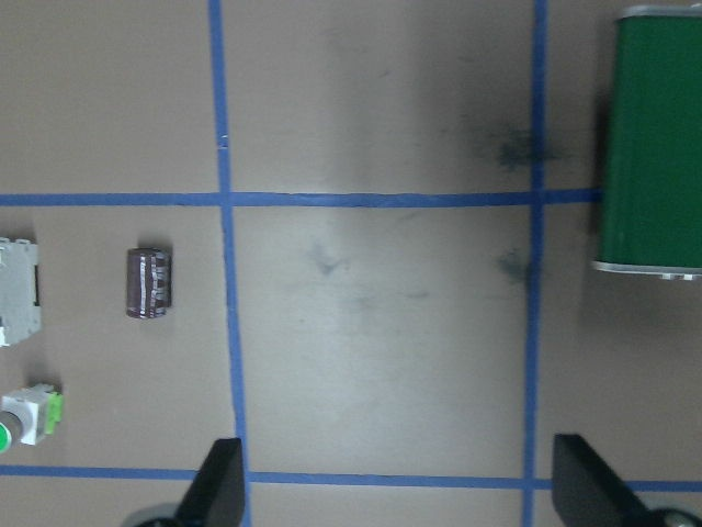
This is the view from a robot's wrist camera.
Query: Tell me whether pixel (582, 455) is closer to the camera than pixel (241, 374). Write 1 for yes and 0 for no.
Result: 1
